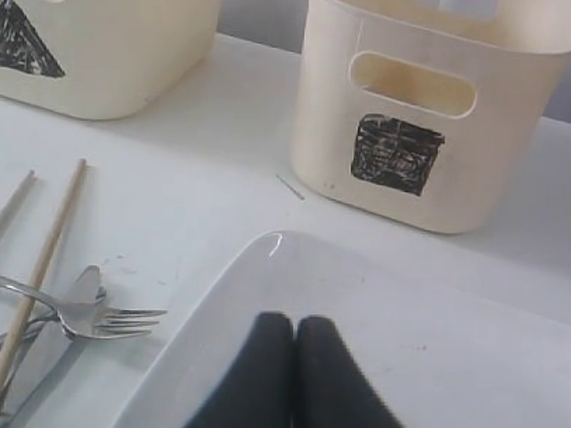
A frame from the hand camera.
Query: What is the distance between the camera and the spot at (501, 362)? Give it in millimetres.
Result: 372 millimetres.
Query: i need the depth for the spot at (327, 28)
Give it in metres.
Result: 0.41 metres.
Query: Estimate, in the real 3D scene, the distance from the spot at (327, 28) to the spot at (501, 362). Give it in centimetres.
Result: 21 centimetres.
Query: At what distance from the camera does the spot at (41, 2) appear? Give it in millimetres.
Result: 478 millimetres.
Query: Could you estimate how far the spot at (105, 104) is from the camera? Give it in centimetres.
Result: 53 centimetres.
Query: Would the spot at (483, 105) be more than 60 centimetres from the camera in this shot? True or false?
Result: False.
